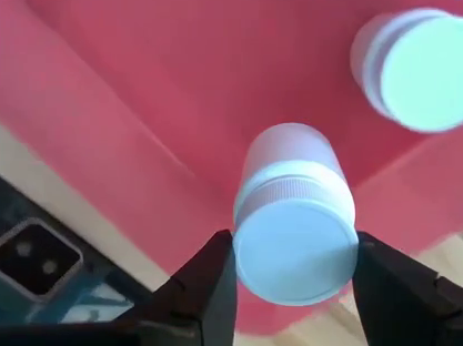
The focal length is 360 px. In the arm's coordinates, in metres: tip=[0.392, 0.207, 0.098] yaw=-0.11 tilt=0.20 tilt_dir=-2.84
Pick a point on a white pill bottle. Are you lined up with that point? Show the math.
White pill bottle: pixel (291, 173)
Going straight down, the gripper lands at: (298, 243)
Error right in the image ≈ -0.004 m
Error up in the image ≈ 0.020 m
Image right, in the arm's axes = (cos(yaw), sin(yaw)) = (cos(-0.11), sin(-0.11)) = (0.994, -0.110)
Image up, in the arm's axes = (-sin(yaw), cos(yaw)) = (0.110, 0.994)
Move = error right × image right + error up × image up = -0.004 × (0.994, -0.110) + 0.020 × (0.110, 0.994) = (-0.002, 0.020) m
Goal = tip + move = (0.392, 0.207) + (-0.002, 0.020) = (0.390, 0.227) m
Length of the move = √((-0.002)² + 0.020²) = 0.02010 m
Lined up (within 0.02 m)? 0.02010 ≥ 0.02, so no
